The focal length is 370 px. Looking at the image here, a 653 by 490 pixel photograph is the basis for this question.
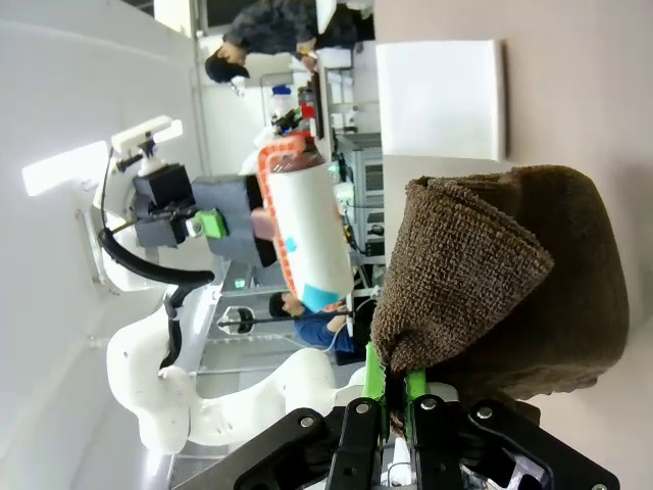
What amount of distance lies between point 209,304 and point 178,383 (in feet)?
14.144

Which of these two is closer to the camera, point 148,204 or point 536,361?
point 536,361

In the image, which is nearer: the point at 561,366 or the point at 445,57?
the point at 561,366

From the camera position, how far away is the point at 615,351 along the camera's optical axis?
0.374 feet

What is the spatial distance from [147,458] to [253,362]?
1.754 m

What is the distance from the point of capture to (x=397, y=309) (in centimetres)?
11.1

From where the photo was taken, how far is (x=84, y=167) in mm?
2269

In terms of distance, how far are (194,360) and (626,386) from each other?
4371 millimetres

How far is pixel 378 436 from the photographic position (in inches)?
3.47

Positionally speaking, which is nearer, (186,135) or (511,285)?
(511,285)

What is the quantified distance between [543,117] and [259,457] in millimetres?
267

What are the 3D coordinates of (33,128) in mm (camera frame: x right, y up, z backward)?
(-1726, 768, -1665)

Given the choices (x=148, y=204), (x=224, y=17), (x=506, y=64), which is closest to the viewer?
(x=506, y=64)

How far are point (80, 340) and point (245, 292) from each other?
9.944 ft

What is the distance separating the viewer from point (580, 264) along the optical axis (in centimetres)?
11.5

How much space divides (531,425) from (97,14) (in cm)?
349.7

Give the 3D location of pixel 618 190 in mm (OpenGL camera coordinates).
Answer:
(168, 37, -160)

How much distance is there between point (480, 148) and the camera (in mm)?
273

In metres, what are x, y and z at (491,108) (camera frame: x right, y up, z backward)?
(0.135, 0.116, -0.258)

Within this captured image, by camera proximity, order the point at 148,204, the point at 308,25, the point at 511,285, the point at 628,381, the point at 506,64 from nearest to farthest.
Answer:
the point at 511,285, the point at 628,381, the point at 506,64, the point at 148,204, the point at 308,25

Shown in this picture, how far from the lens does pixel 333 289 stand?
26.1 cm

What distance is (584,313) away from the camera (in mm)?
115

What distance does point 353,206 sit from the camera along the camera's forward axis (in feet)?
6.944
